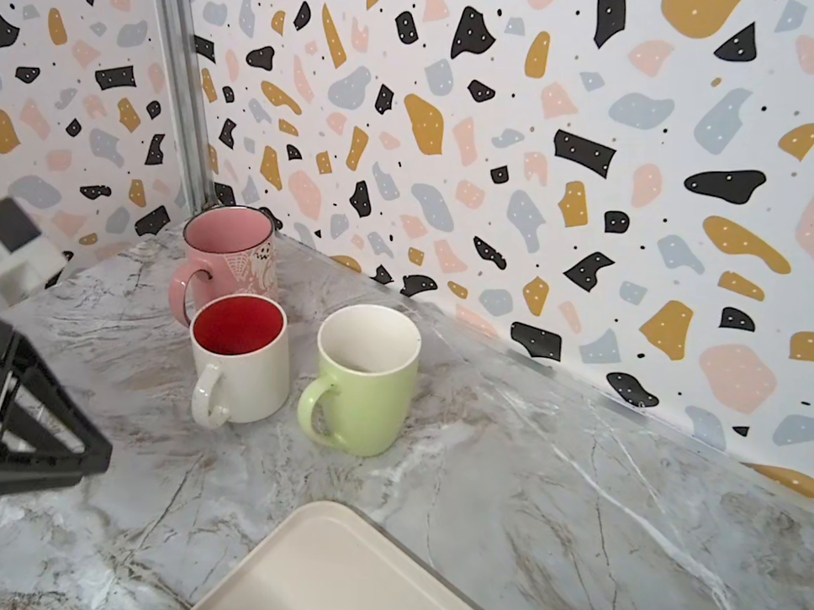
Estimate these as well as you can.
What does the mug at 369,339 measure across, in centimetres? About 7.8 cm.
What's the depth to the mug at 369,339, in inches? About 19.0 in.
